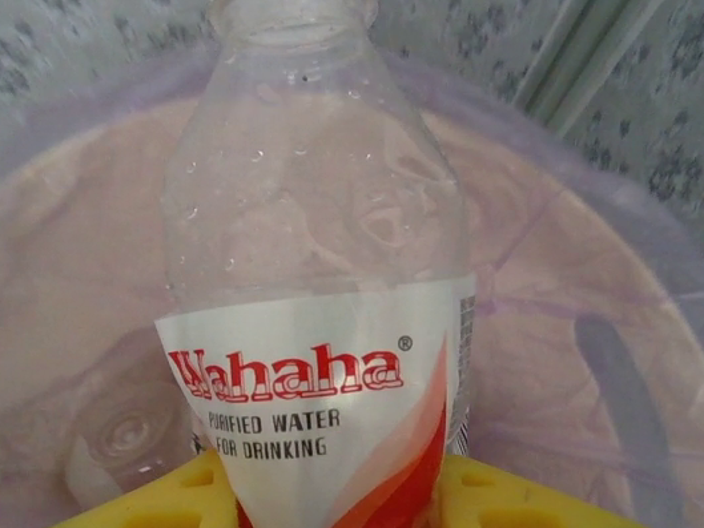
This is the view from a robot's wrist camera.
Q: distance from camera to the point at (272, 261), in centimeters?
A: 8.2 cm.
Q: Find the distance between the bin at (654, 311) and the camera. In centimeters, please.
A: 18.1 cm.
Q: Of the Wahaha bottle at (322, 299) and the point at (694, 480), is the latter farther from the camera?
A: Yes.
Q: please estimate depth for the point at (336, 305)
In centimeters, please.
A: 7.0 cm.
